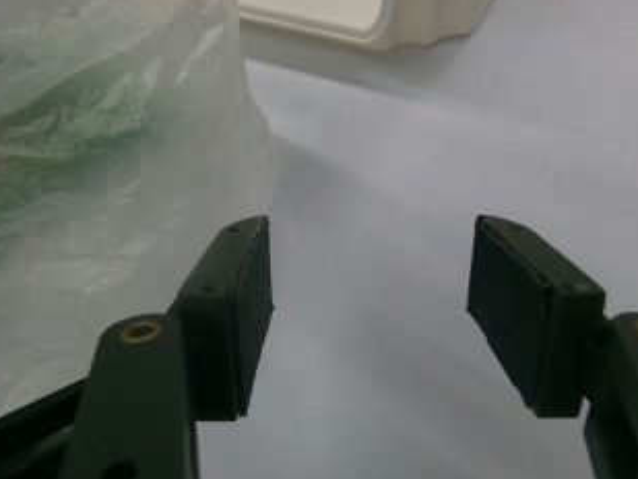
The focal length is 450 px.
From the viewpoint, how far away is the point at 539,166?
17.0 cm

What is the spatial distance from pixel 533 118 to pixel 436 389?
0.121 metres

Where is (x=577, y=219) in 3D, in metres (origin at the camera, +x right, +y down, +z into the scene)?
(0.092, -0.007, 0.154)

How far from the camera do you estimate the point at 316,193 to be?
0.187 meters

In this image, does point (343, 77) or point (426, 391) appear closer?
point (426, 391)

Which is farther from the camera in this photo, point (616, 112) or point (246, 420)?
point (616, 112)

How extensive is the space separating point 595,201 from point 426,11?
0.109 metres

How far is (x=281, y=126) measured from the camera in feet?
0.699

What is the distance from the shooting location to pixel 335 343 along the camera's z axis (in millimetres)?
151

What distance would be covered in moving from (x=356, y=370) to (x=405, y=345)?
0.018 metres

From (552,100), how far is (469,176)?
5.5cm

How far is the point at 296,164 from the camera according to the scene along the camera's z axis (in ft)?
0.651

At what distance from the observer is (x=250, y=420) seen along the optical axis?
0.145m

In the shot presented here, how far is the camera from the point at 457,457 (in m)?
0.125

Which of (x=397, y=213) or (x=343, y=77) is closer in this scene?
(x=397, y=213)

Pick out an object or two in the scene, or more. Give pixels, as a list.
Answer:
- bag [65,145]

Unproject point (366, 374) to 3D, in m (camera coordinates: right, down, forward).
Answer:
(0.015, 0.043, 0.143)

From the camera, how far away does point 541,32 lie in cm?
21.0
